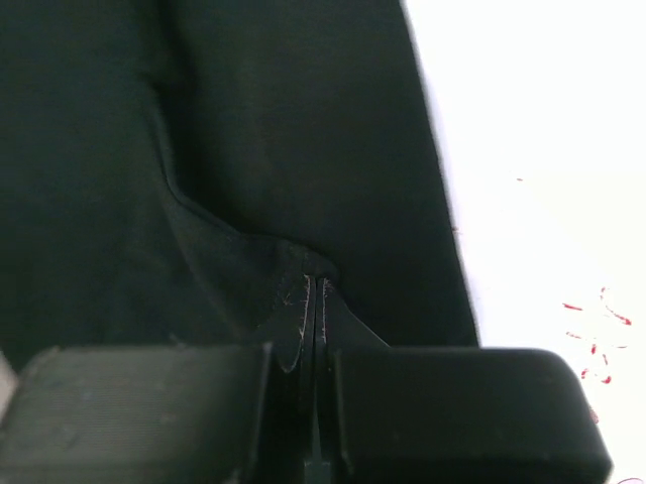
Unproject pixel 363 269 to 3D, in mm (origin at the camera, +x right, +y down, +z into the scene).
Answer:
(16, 12, 162)

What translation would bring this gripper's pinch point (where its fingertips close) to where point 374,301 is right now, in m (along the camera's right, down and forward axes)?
(0.024, 0.007, 0.016)

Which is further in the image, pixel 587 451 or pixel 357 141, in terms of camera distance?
pixel 357 141

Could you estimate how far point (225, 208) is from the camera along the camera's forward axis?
0.160 meters

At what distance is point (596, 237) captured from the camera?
0.167 metres

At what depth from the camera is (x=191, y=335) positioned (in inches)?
6.79

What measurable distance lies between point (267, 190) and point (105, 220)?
0.071 m

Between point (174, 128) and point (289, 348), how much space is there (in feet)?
0.360

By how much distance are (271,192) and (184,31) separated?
6.7cm

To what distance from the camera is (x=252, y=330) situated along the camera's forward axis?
16.7 centimetres

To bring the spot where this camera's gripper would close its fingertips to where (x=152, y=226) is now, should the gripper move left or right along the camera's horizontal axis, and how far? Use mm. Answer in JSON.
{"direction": "left", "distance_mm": 68}

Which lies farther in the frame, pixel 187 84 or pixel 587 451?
pixel 187 84

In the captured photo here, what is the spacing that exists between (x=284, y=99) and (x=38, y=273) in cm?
13.0

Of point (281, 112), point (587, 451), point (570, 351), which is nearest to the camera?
point (587, 451)

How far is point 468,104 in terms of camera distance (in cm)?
15.2

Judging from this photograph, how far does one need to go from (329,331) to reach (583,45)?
145 millimetres

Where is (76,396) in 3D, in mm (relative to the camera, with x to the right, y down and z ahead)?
(-20, 13, 32)

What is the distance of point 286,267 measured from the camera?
162 millimetres

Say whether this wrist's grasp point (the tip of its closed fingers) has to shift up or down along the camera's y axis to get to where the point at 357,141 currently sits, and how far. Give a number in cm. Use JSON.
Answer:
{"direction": "up", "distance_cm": 5.6}

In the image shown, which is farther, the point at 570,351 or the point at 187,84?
the point at 570,351

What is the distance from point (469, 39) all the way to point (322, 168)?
2.87 inches

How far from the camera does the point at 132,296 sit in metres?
0.171

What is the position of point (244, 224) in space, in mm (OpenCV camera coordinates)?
(-32, -7, 160)

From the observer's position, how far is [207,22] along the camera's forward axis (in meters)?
0.143

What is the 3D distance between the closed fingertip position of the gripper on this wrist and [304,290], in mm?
21

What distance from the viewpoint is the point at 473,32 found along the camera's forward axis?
0.145 metres

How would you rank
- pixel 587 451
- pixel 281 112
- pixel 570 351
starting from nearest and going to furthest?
pixel 587 451
pixel 281 112
pixel 570 351
